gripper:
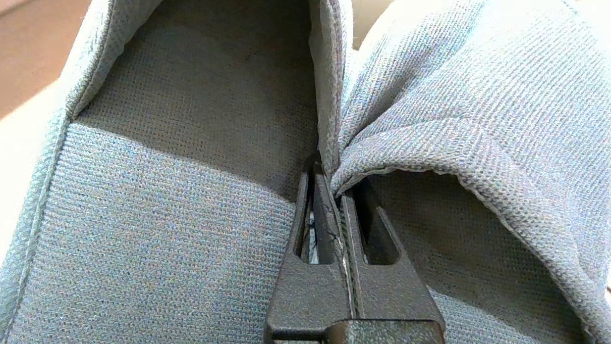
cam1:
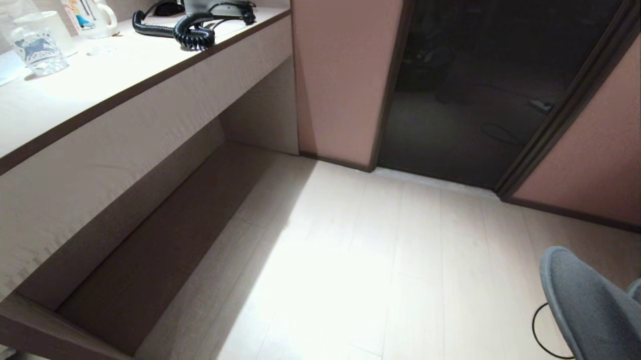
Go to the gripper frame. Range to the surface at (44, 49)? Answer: About 0.96 m
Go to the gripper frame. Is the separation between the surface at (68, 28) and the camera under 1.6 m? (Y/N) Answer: Y
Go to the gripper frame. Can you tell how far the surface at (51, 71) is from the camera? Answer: About 0.91 m
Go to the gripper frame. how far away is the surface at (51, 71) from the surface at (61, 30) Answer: About 0.18 m
